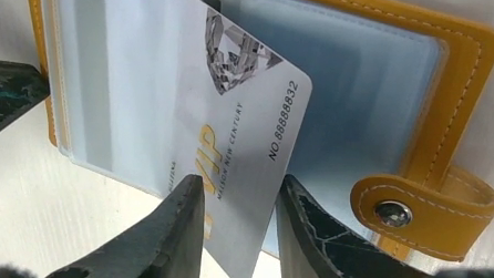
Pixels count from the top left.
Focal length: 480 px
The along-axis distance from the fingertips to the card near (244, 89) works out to 1 centimetre.
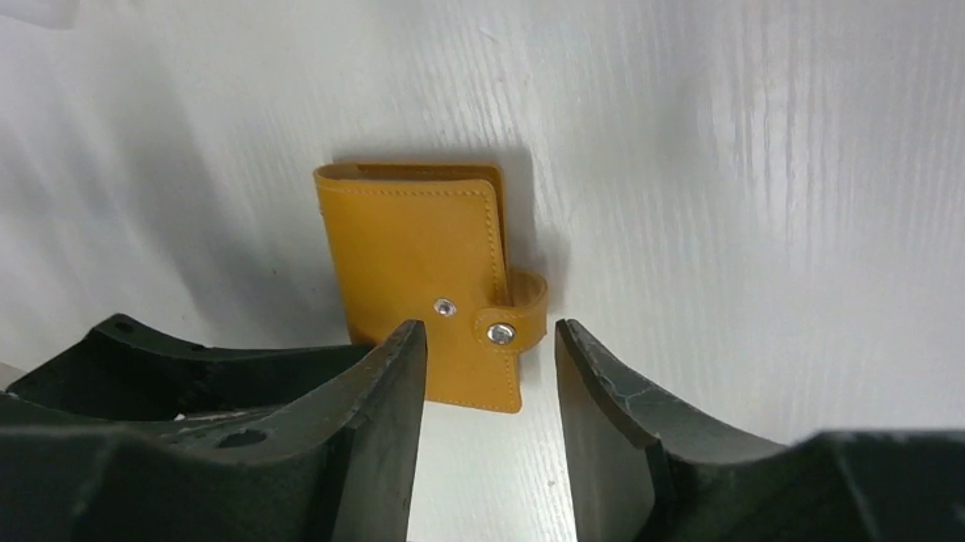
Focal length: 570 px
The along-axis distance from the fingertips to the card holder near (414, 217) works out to 6 centimetres.
